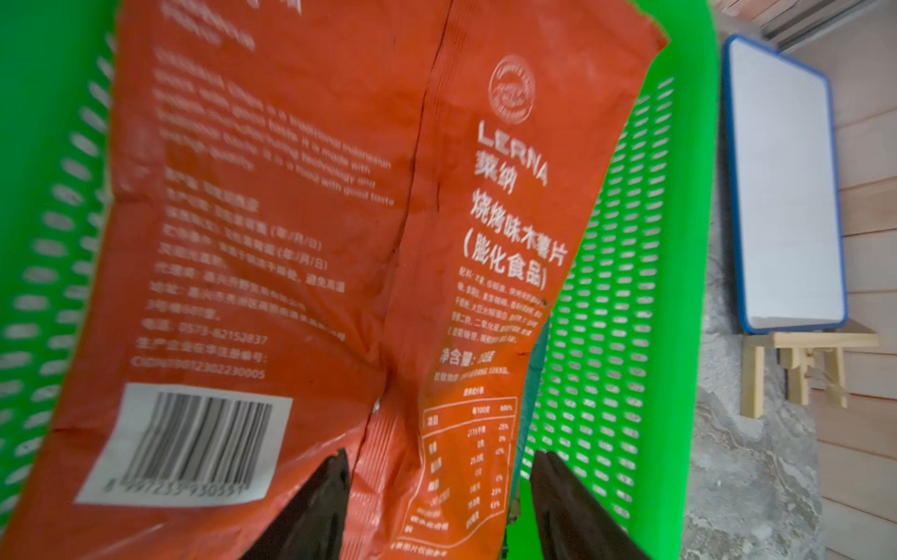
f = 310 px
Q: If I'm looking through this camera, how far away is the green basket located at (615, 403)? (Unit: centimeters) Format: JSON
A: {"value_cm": 16.2}
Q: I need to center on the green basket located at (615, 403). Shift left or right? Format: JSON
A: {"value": "right"}
